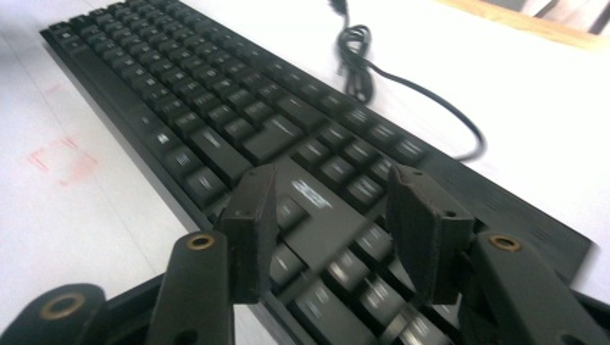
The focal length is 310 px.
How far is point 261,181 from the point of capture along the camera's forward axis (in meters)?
0.09

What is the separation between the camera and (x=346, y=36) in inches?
11.79

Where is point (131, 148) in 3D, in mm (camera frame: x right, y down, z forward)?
(-117, -16, 211)

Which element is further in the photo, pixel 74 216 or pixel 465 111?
pixel 465 111

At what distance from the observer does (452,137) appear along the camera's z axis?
0.22 meters

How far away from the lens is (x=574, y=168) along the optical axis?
20.2 cm

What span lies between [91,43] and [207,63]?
116 millimetres

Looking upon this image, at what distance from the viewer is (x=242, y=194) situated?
85mm

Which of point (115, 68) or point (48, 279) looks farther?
point (115, 68)

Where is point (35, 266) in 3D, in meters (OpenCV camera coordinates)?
(-0.137, 0.048, 0.158)

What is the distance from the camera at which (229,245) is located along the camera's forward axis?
0.07 m

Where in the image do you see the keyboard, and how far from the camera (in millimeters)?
(179, 92), 220 millimeters

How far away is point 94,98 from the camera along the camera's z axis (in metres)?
0.23

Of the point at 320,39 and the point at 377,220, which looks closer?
the point at 377,220

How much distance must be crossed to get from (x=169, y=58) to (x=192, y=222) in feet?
0.51

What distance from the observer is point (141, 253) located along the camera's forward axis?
0.16 m

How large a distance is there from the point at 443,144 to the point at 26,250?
255mm

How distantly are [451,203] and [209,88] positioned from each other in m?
0.19

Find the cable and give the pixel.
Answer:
(360, 65)
